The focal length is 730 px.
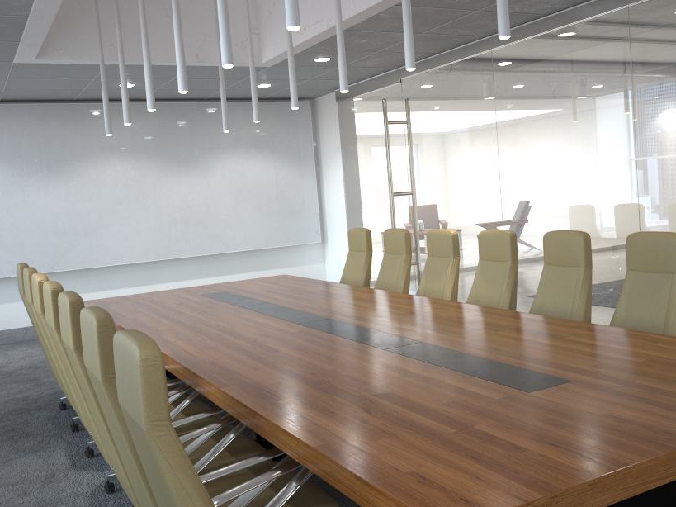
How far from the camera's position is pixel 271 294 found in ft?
23.1

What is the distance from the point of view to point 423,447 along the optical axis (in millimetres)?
2583

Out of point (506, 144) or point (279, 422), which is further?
point (506, 144)

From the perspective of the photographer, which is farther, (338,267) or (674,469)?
(338,267)

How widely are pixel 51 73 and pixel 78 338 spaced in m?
6.17

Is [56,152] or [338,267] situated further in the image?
[338,267]

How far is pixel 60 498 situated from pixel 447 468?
3.33m

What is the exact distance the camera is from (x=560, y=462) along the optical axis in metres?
2.34

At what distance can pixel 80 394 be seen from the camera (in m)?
4.40

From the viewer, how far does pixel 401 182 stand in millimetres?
10559

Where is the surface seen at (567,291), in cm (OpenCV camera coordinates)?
(168, 28, 531)

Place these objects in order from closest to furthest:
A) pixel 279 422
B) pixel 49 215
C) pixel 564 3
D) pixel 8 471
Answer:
pixel 279 422
pixel 8 471
pixel 564 3
pixel 49 215

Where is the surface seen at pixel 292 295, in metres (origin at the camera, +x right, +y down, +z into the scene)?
(-0.42, 0.39, 6.87)

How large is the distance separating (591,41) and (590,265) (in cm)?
300

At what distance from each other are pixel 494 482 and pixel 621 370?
1408 millimetres

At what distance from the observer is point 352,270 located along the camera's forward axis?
27.1 feet

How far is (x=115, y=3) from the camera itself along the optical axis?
703 centimetres

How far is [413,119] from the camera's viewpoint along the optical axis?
10113mm

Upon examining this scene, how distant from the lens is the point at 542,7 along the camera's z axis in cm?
723

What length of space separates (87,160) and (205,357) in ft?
24.9

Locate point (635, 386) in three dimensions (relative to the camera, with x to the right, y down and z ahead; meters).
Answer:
(1.27, 0.57, 3.10)

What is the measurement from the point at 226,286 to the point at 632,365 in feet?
17.4

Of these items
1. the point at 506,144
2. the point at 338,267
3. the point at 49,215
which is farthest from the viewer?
the point at 338,267
